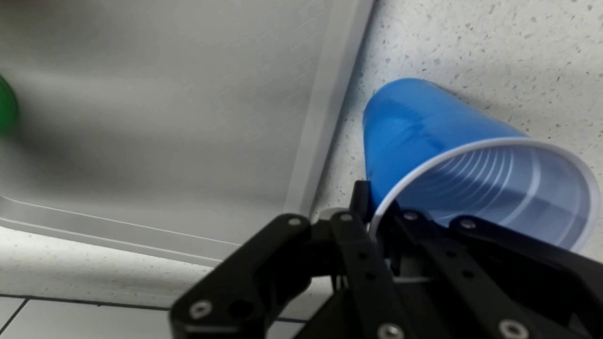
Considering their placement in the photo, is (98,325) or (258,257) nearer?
(258,257)

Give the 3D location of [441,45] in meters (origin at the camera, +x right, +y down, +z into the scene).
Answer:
(0.084, -0.074, 0.212)

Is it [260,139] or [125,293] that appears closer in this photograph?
[260,139]

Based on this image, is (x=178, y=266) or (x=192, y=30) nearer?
(x=192, y=30)

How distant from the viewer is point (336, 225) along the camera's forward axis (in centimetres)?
12.1

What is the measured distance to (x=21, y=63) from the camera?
9.18 inches

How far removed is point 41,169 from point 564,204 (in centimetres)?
35.9

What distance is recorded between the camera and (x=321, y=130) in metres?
0.232

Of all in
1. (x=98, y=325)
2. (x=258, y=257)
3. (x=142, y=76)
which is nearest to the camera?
(x=258, y=257)

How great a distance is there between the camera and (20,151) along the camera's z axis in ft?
0.904

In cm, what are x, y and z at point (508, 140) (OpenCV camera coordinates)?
(7.1, -0.9, 12.0)

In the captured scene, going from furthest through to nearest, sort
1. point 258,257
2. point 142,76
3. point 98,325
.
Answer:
point 98,325 > point 142,76 > point 258,257

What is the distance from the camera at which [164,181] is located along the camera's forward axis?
0.284m

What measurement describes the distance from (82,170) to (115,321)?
192 millimetres

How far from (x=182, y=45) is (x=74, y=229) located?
0.672 ft

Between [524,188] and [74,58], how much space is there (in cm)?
28.1

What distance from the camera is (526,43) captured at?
0.684 ft

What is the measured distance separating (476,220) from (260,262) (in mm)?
77

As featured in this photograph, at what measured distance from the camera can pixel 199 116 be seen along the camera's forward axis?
0.247 m

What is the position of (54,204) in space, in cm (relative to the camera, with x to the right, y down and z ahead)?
(-22.3, 3.5, 30.6)

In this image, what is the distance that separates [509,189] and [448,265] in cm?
11.2

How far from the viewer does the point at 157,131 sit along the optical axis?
257 millimetres

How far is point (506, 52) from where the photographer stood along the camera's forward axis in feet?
0.696
